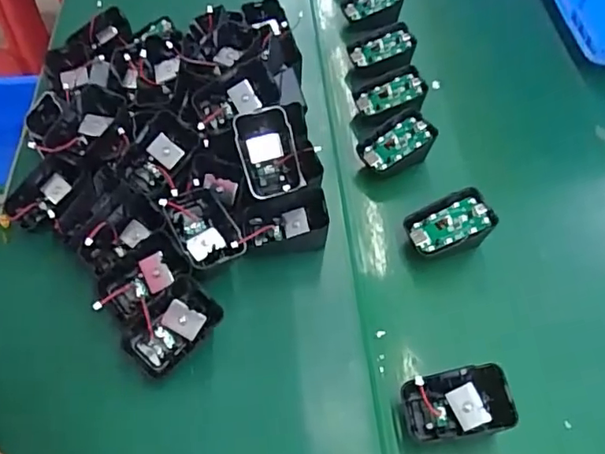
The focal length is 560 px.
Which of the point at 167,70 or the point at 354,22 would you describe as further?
the point at 354,22

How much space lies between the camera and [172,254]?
0.432m

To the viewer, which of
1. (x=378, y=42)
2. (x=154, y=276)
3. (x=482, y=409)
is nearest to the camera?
(x=482, y=409)

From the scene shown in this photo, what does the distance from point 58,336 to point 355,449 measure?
23.4 cm

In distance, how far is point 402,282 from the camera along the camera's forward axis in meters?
0.466

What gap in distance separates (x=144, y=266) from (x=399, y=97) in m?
0.297

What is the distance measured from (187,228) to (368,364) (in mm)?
174

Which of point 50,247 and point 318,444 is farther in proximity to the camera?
point 50,247

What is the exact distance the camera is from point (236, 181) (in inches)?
17.87

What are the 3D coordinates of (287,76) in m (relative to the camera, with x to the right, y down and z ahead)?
(-0.014, -0.141, 0.529)

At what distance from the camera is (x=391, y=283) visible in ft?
1.521

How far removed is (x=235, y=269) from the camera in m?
0.448

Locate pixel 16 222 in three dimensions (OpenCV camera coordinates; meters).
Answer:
(-0.237, -0.004, 0.467)

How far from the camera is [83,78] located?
562mm

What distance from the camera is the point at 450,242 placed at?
461mm

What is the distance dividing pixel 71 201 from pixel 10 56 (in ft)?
4.376

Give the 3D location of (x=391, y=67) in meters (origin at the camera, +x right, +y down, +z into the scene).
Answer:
(0.093, -0.167, 0.589)

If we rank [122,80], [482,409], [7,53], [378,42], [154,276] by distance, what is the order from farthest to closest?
1. [7,53]
2. [378,42]
3. [122,80]
4. [154,276]
5. [482,409]

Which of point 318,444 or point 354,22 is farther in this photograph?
point 354,22

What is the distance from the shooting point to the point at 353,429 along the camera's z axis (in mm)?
387

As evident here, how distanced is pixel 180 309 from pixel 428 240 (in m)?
0.203

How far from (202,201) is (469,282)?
0.231 meters

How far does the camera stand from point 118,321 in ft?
1.363
